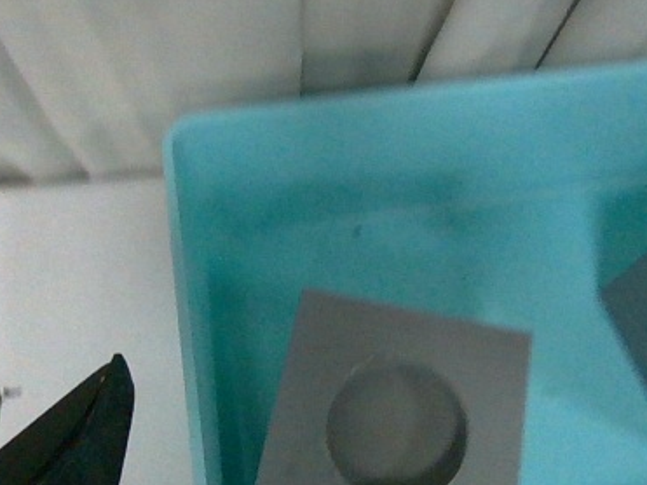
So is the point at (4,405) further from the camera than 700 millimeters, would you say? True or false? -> false
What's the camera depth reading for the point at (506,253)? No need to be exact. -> 365 millimeters
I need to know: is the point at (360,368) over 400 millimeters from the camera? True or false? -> false
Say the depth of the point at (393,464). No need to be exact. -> 249 millimeters
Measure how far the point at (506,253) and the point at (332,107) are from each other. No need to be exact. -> 141 millimeters
